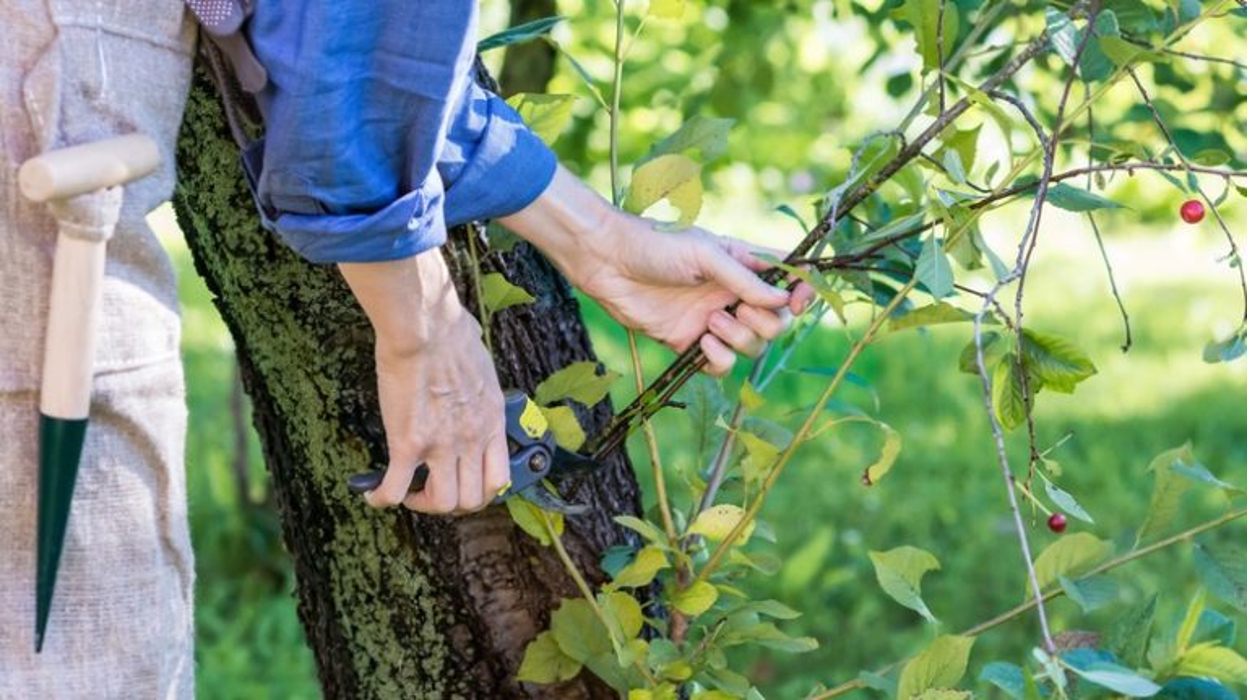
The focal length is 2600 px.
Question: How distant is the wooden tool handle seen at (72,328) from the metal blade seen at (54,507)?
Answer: About 0.4 ft

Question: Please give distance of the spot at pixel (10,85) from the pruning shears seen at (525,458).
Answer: About 1.6 ft

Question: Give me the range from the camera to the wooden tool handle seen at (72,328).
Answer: About 5.5 ft

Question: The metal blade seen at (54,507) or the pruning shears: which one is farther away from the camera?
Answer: The pruning shears

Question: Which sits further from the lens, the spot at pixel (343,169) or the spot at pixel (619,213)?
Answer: The spot at pixel (619,213)

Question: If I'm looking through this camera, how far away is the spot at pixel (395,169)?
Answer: About 5.7 ft

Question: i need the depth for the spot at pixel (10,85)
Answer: About 5.5 ft

